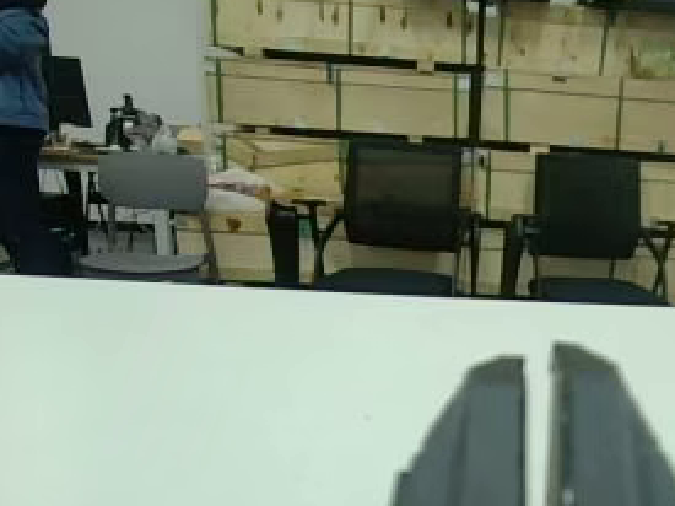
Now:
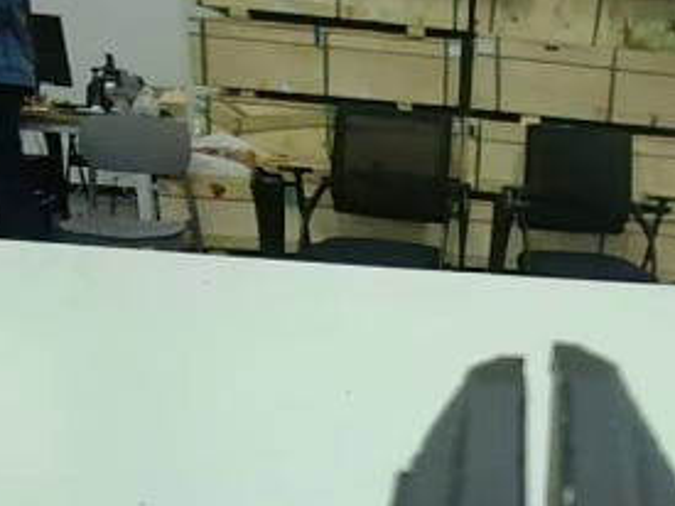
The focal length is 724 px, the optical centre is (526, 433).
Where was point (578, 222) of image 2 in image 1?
[588, 248]
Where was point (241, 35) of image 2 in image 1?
[256, 74]
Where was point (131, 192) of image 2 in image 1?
[149, 228]
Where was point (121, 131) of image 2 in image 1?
[139, 168]
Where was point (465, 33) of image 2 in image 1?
[474, 67]
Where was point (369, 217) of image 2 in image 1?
[382, 247]
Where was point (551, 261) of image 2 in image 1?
[562, 287]
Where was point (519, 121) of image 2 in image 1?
[528, 151]
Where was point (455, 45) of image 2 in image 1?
[464, 79]
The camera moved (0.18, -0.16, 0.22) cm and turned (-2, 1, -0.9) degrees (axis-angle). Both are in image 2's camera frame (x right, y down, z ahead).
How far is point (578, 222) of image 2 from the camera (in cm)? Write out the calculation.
Match in image 1: (588, 248)
Lens distortion: small
Without the rotation = (588, 248) rotated by (2, -1, 0.9) degrees = (579, 222)
Parallax in x = 579 − 578 = 1 px, too small to triangulate
Estimated depth ≈ 287.9 cm
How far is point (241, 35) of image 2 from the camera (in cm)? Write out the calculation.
Match in image 1: (256, 74)
Lens distortion: small
Without the rotation = (256, 74) rotated by (2, -1, 0.9) degrees = (242, 35)
Parallax in x = 242 − 241 = 1 px, too small to triangulate
Estimated depth ≈ 295.0 cm
